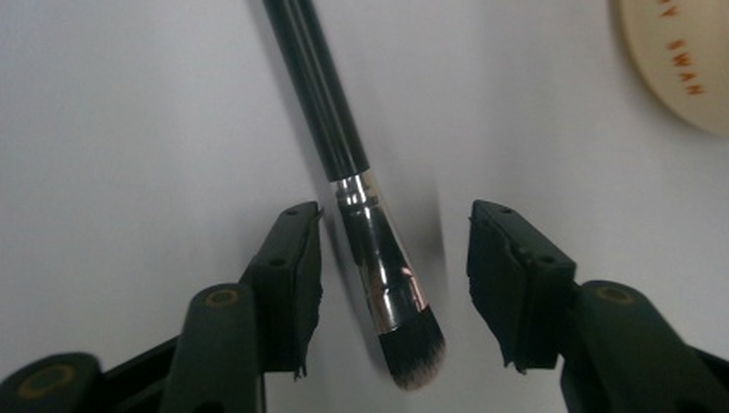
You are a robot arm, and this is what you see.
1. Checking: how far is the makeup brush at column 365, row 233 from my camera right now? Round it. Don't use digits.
Eleven centimetres
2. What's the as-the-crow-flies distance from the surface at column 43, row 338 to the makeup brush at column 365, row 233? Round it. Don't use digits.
Nine centimetres
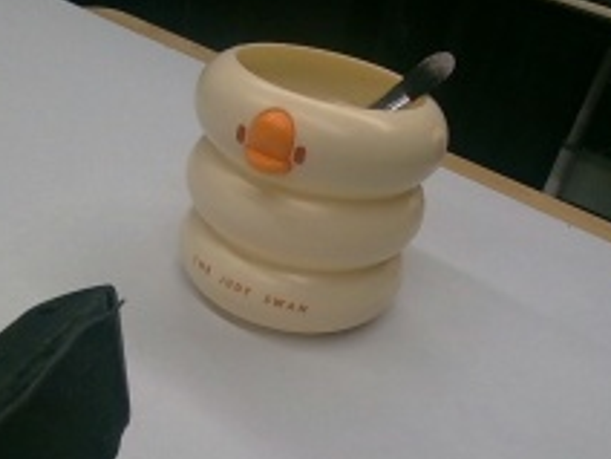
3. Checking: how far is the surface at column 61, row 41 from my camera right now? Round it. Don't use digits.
Fifty-five centimetres
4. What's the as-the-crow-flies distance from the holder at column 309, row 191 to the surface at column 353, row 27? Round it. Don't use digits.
One hundred forty-seven centimetres
